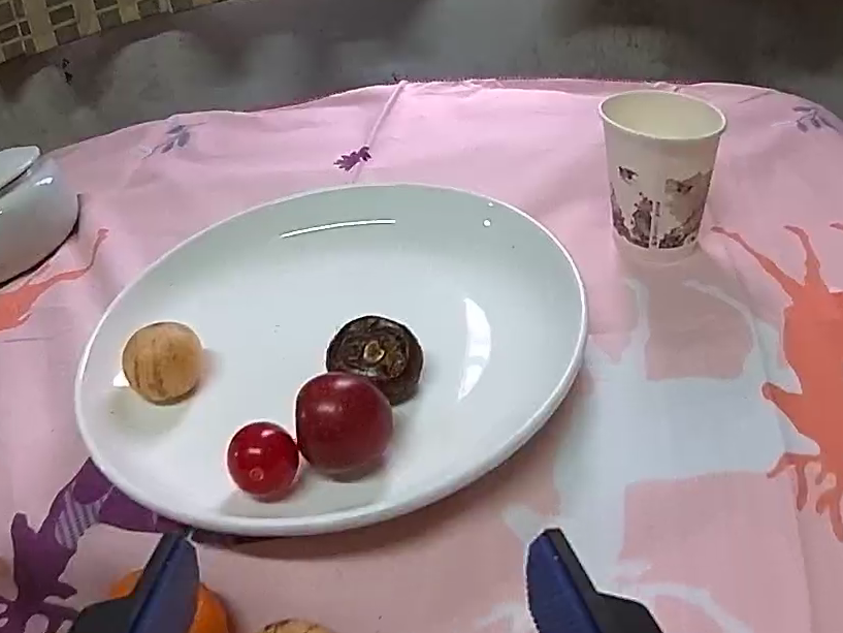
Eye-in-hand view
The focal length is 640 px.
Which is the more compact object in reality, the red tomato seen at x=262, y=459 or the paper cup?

The red tomato

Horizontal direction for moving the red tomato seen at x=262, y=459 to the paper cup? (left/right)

Right

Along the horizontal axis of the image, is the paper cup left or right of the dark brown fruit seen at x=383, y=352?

Right

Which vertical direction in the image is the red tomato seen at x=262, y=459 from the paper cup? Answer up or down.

Down

